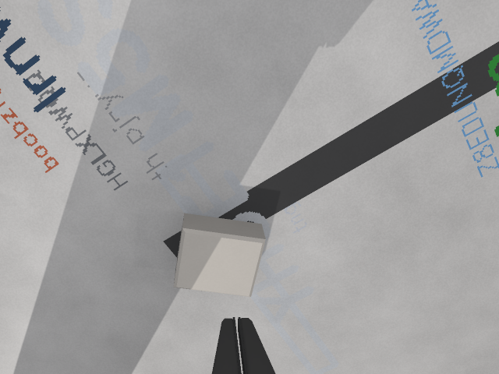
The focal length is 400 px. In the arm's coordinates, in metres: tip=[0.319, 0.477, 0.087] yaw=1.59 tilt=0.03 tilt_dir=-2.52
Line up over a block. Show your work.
Block: pixel (218, 255)
Spot straight below the gripper: (227, 234)
Offset right in the image ≈ -0.003 m
Offset up in the image ≈ -0.009 m
Image right, in the arm's axes = (cos(yaw), sin(yaw)) = (cos(1.59), sin(1.59)) = (-0.019, 1.000)
Image up, in the arm's axes = (-sin(yaw), cos(yaw)) = (-1.000, -0.019)
Move = offset right × image right + offset up × image up = -0.003 × (-0.019, 1.000) + (-0.009) × (-1.000, -0.019) = (0.009, -0.003) m
Target = tip + move = (0.319, 0.477) + (0.009, -0.003) = (0.328, 0.474) m
Distance to move = √(0.009² + (-0.003)²) = 0.009 m
Lined up to begin with (within 0.02 m)? 0.009 < 0.02, so yes
